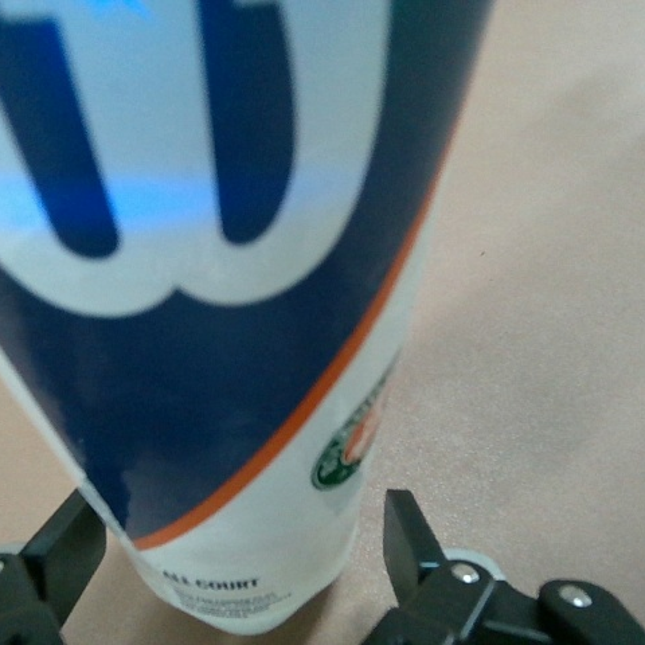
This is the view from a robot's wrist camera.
- Vertical misalignment, gripper frame, to the upright can at <235, 269>: how much and which way? (Unit: mm) Roughly is fine.
= 78 up
- Say the depth of the upright can at <235, 269>. (Unit: mm) Roughly is fine.
= 71
